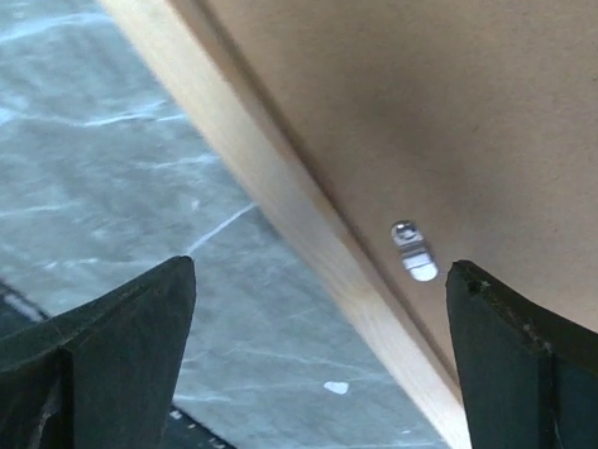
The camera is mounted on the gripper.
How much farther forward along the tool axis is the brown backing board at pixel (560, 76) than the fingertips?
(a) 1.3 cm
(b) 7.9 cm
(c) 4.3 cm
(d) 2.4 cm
(d)
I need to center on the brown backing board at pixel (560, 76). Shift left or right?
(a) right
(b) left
(a)
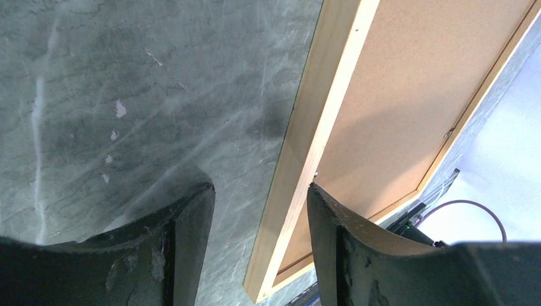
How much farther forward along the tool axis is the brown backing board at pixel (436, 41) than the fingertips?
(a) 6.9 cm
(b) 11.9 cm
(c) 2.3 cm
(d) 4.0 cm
(b)
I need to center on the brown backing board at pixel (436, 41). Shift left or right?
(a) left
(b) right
(b)
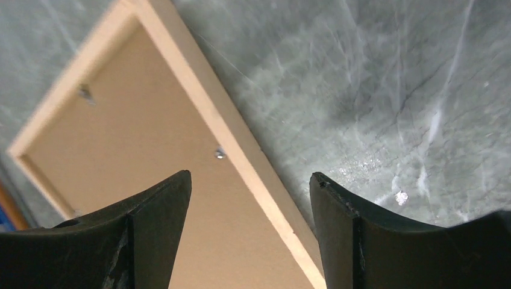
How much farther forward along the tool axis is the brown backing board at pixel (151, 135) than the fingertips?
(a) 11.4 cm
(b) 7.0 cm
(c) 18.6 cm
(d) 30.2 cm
(b)
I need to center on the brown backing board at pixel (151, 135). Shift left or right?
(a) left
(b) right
(a)
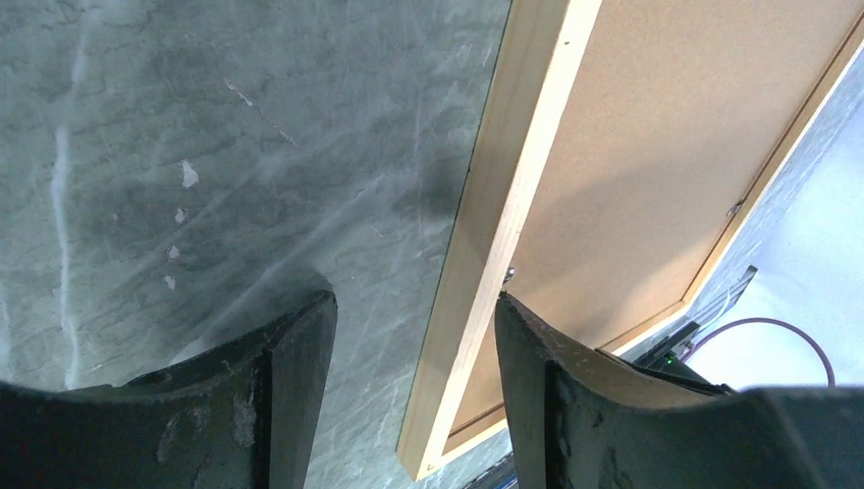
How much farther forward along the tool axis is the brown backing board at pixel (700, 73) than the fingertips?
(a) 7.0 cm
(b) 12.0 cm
(b)
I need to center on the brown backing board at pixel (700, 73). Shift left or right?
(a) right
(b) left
(a)
